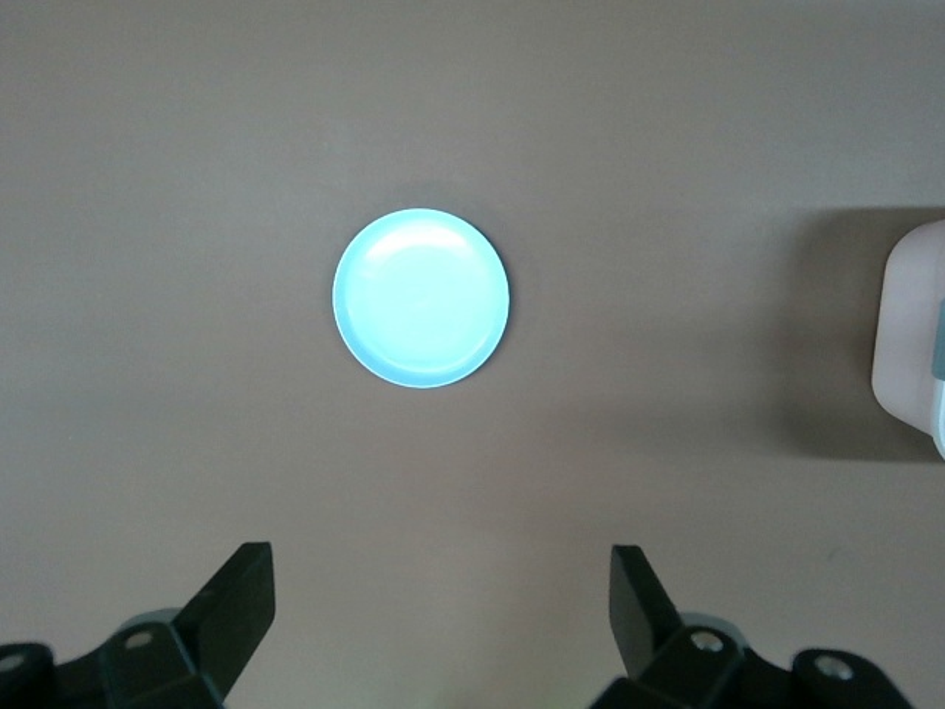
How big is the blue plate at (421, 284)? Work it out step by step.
True size ≈ 18.4 cm
Edges: (358, 235), (483, 360)
Size in the image = sqrt((483 - 358)^2 + (360 - 235)^2) = 177 px
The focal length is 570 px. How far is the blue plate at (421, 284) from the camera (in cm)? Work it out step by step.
Depth = focal length * true size / size in the image = 570 * 18.4 / 177 = 59.3 cm
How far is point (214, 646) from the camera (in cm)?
11.9
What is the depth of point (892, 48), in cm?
53.4
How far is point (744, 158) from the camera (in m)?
0.562
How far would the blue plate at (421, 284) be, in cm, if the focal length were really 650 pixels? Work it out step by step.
Depth = focal length * true size / size in the image = 650 * 18.4 / 177 = 67.6 cm
